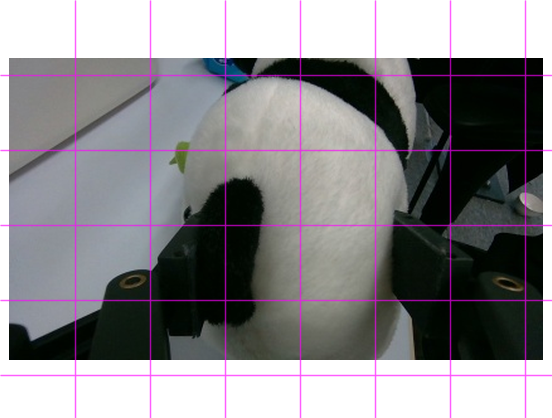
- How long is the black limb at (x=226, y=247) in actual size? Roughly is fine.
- It's about 4 centimeters long.
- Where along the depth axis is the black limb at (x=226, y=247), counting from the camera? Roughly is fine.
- About 8 centimeters from the camera.
